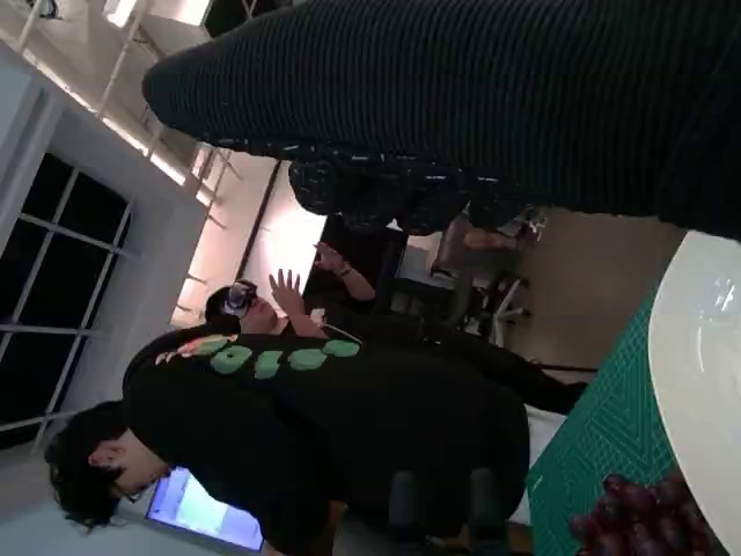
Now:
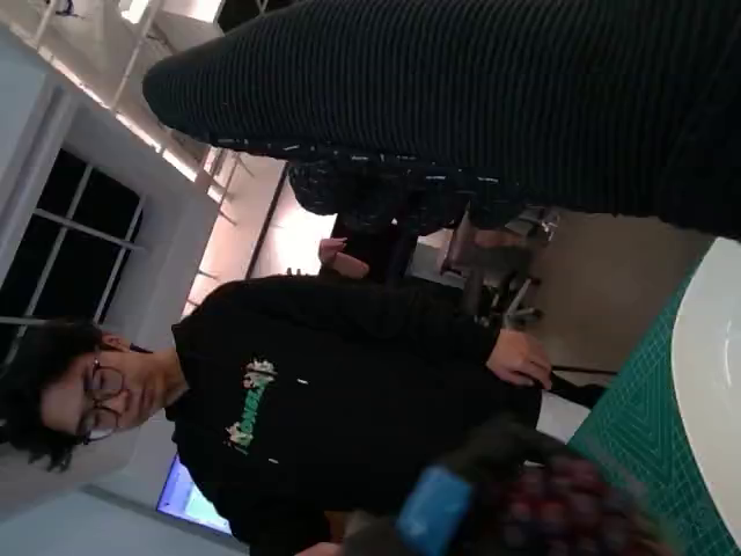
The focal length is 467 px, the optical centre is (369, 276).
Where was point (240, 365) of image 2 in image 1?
moved
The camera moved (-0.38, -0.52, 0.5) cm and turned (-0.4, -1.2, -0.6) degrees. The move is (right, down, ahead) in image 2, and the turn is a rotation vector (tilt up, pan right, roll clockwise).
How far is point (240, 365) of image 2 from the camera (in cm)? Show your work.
In image 1: it moved, so can't triangulate
Depth: about 68.9 cm
